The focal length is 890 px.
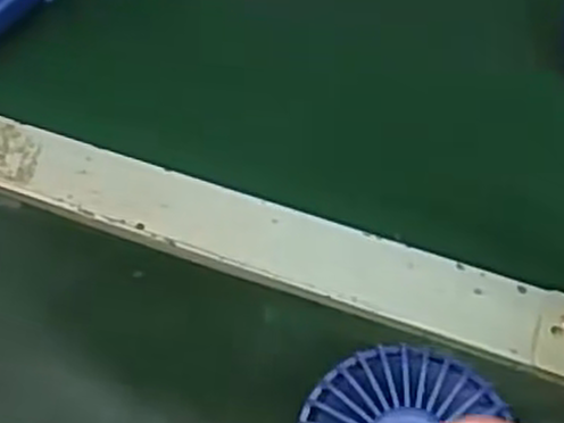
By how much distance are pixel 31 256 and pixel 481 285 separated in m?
0.22

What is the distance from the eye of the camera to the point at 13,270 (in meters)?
0.44

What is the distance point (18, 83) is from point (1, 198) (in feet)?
0.40

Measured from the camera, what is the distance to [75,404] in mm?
413

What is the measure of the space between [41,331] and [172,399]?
7.3cm

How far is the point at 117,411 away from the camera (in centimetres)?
41.1

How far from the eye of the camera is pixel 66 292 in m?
0.43

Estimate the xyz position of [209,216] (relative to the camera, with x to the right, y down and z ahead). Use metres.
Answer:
(-0.037, 0.003, 0.455)

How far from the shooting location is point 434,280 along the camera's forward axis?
0.45m

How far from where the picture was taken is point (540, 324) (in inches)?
17.25

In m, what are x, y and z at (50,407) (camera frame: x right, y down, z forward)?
(-0.108, 0.091, 0.412)

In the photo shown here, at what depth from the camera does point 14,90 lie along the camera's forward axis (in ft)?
1.78

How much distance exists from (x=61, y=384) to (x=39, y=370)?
0.01 meters

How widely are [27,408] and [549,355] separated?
0.24 metres

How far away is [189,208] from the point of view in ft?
1.49

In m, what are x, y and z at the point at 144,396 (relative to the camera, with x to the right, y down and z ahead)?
(-0.063, 0.085, 0.412)

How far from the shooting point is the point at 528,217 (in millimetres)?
474

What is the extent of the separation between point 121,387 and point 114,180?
0.355 ft
